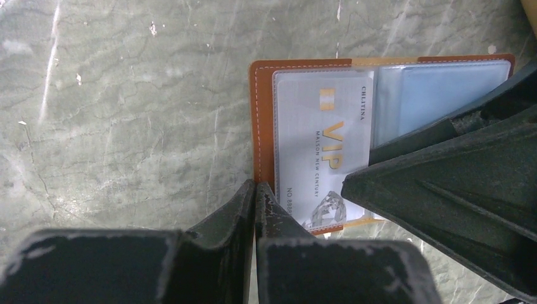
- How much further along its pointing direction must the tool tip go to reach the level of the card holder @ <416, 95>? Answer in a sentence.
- The approach depth from the fingertips to the card holder @ <416, 95> is about 3.6 cm.
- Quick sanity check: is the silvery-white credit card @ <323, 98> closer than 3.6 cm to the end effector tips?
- no
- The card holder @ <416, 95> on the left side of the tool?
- no
